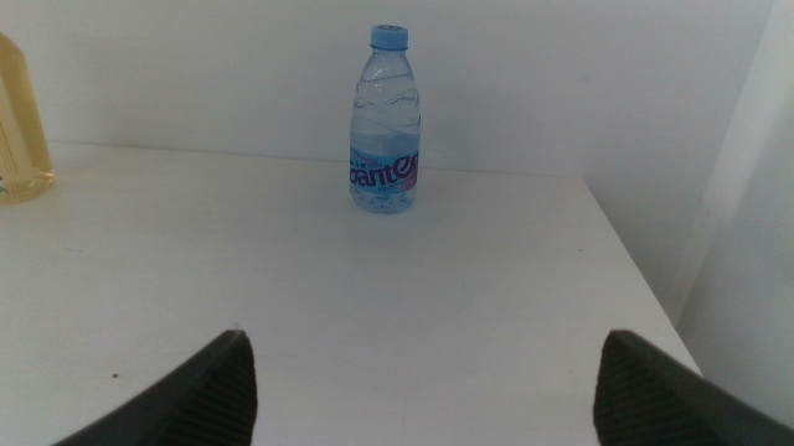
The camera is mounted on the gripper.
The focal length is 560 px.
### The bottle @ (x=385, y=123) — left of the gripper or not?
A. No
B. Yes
B

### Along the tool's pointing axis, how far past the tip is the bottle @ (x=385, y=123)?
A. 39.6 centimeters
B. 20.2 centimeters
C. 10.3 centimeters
A

